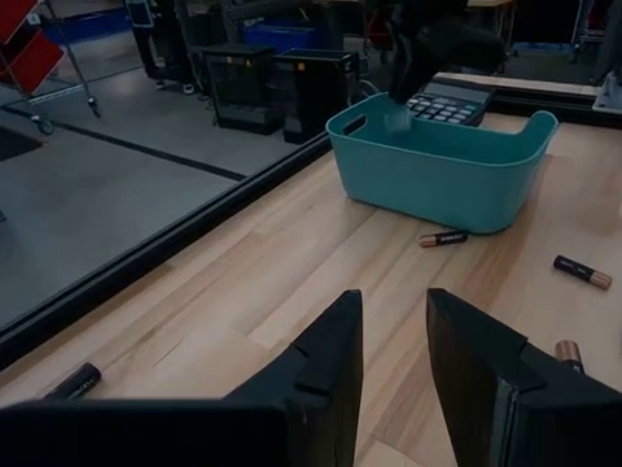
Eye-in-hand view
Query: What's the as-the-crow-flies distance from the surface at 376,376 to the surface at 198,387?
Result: ~116 mm
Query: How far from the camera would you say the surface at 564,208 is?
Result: Approximately 393 mm.
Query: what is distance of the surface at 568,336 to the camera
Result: 270 mm or so.
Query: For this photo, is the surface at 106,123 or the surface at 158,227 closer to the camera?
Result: The surface at 158,227 is closer.
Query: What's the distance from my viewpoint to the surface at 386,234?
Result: Around 393 mm.
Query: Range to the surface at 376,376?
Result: Its depth is about 267 mm.
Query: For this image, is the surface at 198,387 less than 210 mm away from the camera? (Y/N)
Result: N.
